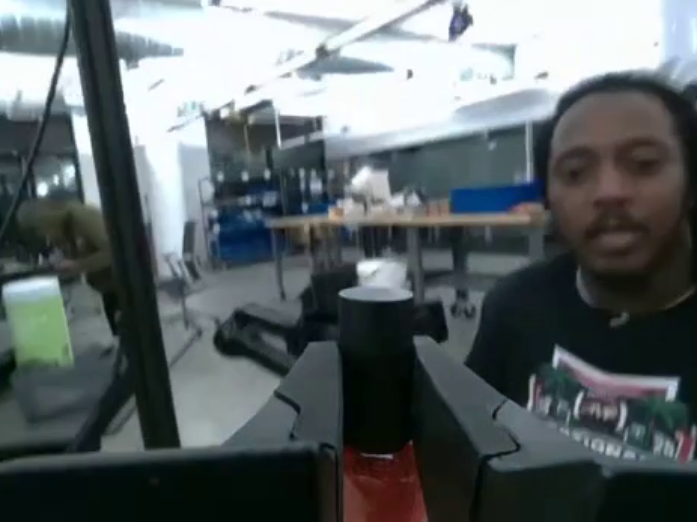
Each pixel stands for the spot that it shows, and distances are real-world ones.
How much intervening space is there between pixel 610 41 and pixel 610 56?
11.5 centimetres

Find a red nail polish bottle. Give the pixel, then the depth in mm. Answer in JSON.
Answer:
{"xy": [377, 491], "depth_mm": 90}

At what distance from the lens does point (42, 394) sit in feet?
2.777

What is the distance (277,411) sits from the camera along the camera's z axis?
6.9 centimetres

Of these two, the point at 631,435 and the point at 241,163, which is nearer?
the point at 631,435

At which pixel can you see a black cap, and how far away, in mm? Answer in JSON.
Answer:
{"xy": [377, 348], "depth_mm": 92}

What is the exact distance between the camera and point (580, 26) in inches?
160.91

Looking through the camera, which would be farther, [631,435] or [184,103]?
[184,103]

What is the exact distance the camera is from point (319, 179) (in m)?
5.295

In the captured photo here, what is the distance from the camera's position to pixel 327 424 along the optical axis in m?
0.066

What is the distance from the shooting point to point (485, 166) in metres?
4.865

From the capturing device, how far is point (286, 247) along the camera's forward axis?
18.112ft

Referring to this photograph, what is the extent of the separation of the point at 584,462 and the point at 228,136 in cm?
556.5

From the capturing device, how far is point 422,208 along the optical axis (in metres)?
3.871

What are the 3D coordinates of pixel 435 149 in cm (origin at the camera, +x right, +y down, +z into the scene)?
(87.8, -112.6, 498.5)

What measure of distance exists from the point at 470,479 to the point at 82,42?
606 millimetres

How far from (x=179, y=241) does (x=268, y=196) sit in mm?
1088

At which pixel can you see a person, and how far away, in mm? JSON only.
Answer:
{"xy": [630, 295], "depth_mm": 562}

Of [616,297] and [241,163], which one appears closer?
[616,297]

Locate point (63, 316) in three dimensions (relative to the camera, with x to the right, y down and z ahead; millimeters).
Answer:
(-627, 123, 1044)
